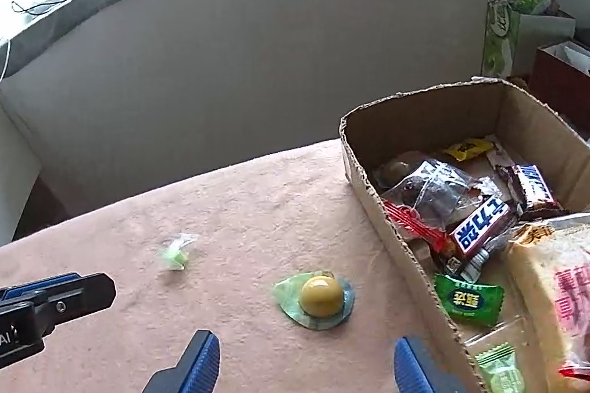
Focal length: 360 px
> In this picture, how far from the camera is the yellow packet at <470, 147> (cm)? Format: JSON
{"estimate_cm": 27.5}
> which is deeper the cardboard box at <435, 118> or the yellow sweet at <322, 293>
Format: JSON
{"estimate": "cardboard box"}
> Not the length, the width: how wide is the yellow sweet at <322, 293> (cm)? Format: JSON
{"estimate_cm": 2.9}
